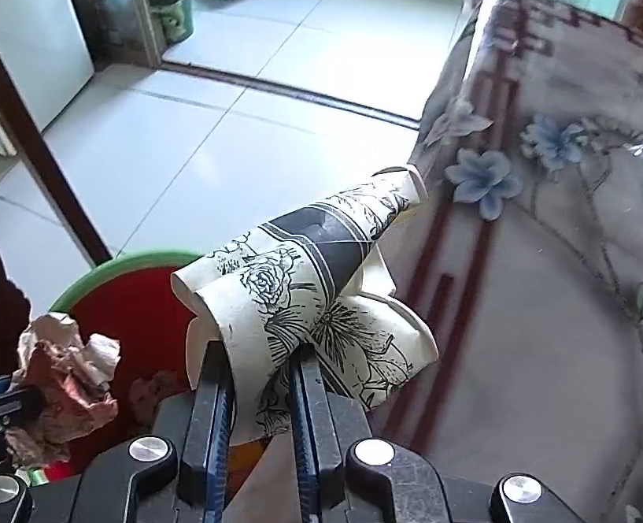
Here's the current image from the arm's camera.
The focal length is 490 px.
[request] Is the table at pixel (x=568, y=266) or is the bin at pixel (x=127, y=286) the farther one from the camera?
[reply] The bin
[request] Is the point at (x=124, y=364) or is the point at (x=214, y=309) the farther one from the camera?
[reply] The point at (x=124, y=364)
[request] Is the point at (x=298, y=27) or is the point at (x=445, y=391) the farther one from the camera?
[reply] The point at (x=298, y=27)
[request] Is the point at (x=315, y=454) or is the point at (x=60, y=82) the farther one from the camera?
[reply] The point at (x=60, y=82)
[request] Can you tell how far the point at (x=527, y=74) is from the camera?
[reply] 0.414 m
